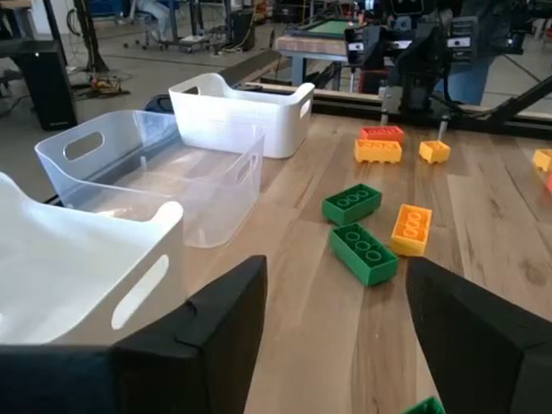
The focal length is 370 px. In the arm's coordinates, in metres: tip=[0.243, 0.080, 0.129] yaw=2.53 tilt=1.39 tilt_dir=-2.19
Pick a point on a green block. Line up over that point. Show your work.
Green block: pixel (372, 262)
Spot straight below the gripper: below the picture
Gap right in the picture ~ 0.046 m
Gap up in the picture ~ 0.166 m
Picture right, in the arm's axes = (cos(yaw), sin(yaw)) = (cos(2.53), sin(2.53)) = (-0.819, 0.574)
Picture up, in the arm's axes = (-sin(yaw), cos(yaw)) = (-0.574, -0.819)
Move = gap right * picture right + gap up * picture up = 0.046 * (-0.819, 0.574) + 0.166 * (-0.574, -0.819) = (-0.133, -0.110) m
New position = tip + move = (0.243, 0.080) + (-0.133, -0.110) = (0.110, -0.030) m
Length of the move = sqrt((-0.133)**2 + (-0.110)**2) = 0.173 m
Lined up already (within 0.02 m)? 0.173 >= 0.02, so no
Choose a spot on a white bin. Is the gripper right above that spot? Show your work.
White bin: pixel (277, 113)
Spot straight below the gripper: below the picture
Gap right in the picture ~ -0.052 m
Gap up in the picture ~ 0.413 m
Picture right, in the arm's axes = (cos(yaw), sin(yaw)) = (cos(2.53), sin(2.53)) = (-0.819, 0.574)
Picture up, in the arm's axes = (-sin(yaw), cos(yaw)) = (-0.574, -0.819)
Move = gap right * picture right + gap up * picture up = -0.052 * (-0.819, 0.574) + 0.413 * (-0.574, -0.819) = (-0.194, -0.368) m
New position = tip + move = (0.243, 0.080) + (-0.194, -0.368) = (0.049, -0.288) m
Length of the move = sqrt((-0.194)**2 + (-0.368)**2) = 0.416 m
Lined up (within 0.02 m)? 0.416 >= 0.02, so no
